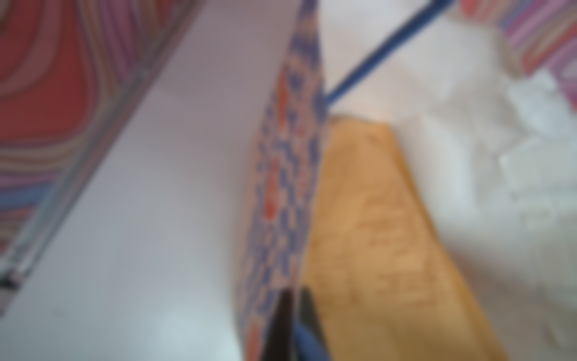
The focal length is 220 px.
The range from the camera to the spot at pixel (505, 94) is 0.187 m.
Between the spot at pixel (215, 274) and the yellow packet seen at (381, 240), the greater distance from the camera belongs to the spot at pixel (215, 274).
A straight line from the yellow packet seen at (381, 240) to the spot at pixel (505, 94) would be 0.161 m long.
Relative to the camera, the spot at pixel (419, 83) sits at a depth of 0.195 m.
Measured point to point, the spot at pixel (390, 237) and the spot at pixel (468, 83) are 0.140 m apart.
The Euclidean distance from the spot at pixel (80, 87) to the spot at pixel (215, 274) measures 0.303 m.
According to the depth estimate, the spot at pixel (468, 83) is 0.185 m from the camera.
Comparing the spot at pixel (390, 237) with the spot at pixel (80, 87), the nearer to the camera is the spot at pixel (390, 237).
